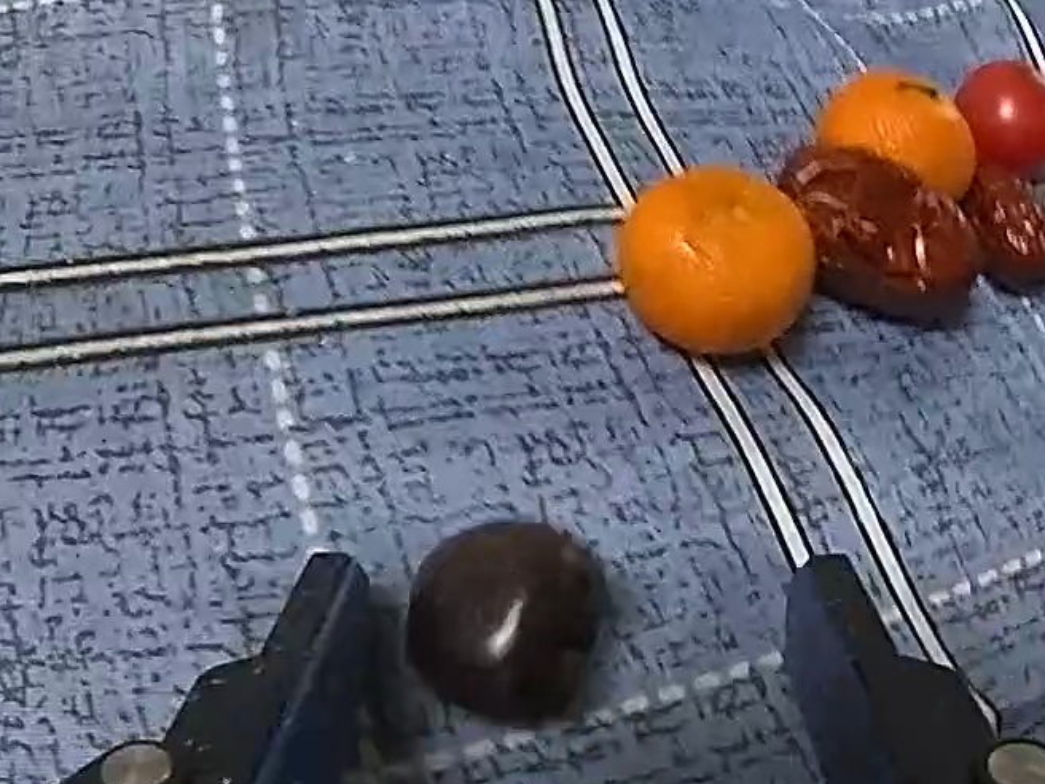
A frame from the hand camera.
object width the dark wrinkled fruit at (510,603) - 2.4cm.
